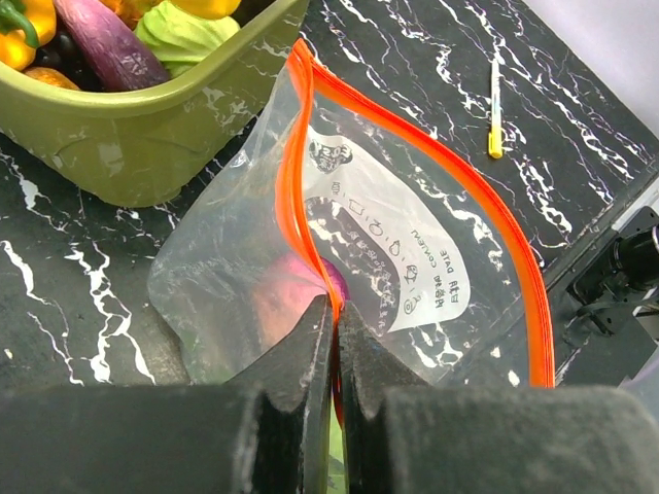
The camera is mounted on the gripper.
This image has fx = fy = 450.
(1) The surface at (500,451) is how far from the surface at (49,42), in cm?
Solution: roughly 39.7 centimetres
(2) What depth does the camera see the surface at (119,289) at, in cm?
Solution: I'd say 36.4 centimetres.
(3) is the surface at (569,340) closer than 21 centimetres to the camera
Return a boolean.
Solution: false
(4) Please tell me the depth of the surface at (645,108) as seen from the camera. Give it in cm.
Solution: About 65.7 centimetres from the camera.
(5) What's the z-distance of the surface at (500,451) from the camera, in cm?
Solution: It's roughly 3.1 centimetres from the lens.
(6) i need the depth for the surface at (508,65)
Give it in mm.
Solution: 610 millimetres, roughly.
